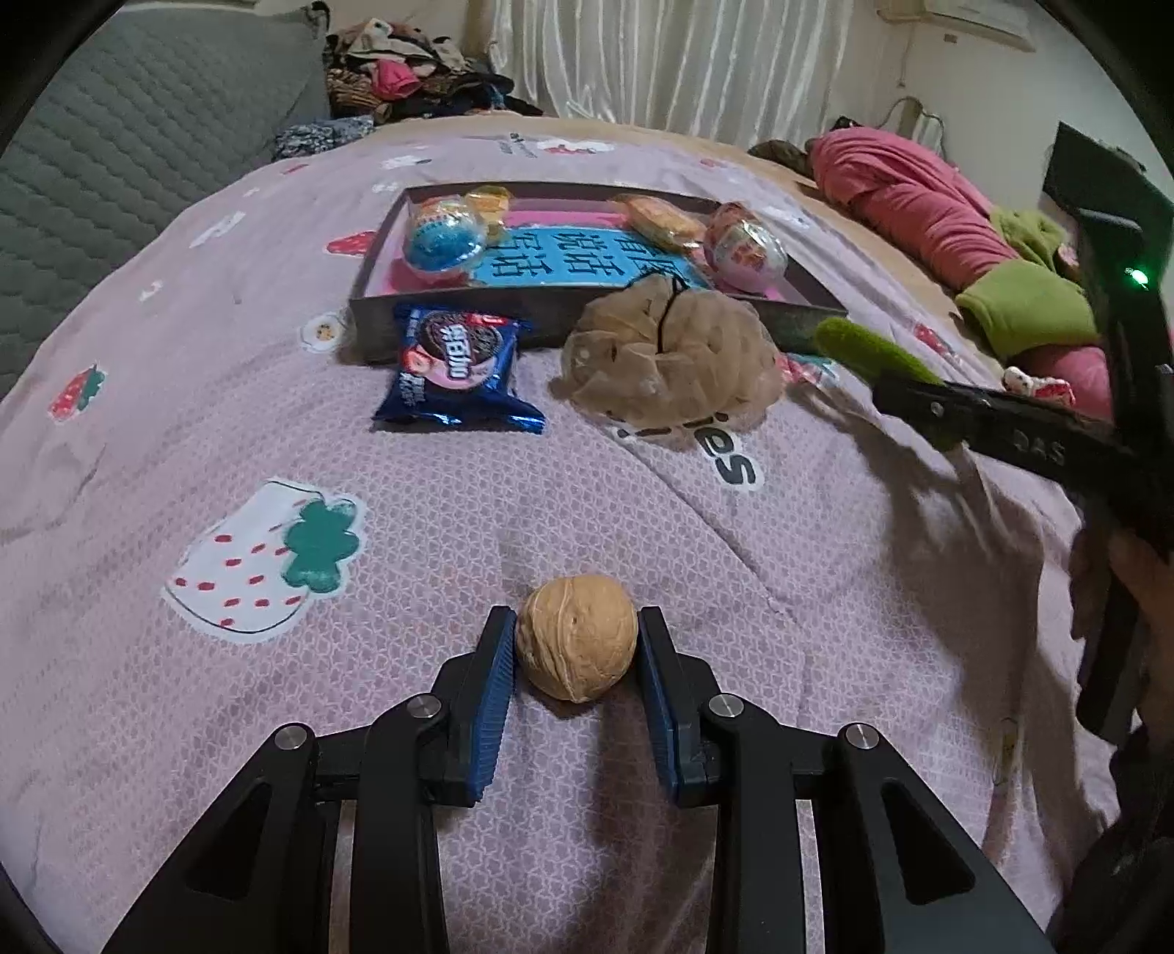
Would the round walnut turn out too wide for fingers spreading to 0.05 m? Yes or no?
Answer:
No.
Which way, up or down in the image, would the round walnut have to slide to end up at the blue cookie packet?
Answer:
up
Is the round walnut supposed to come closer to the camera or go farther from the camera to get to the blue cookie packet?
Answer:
farther
